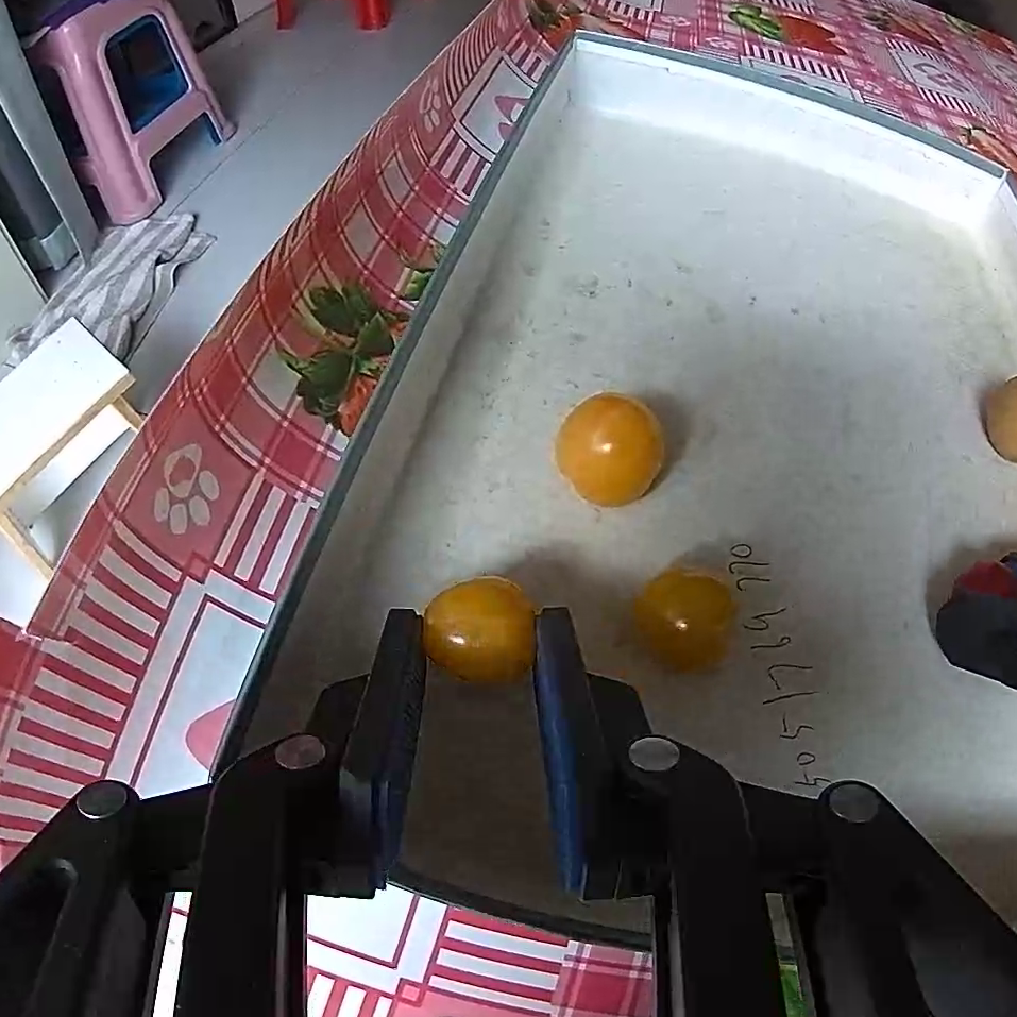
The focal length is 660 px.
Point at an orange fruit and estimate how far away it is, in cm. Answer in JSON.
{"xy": [480, 629], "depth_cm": 11.2}
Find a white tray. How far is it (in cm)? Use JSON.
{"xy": [768, 92], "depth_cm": 22.4}
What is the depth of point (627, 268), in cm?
19.5
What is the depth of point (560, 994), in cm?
9.6
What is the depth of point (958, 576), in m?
0.138
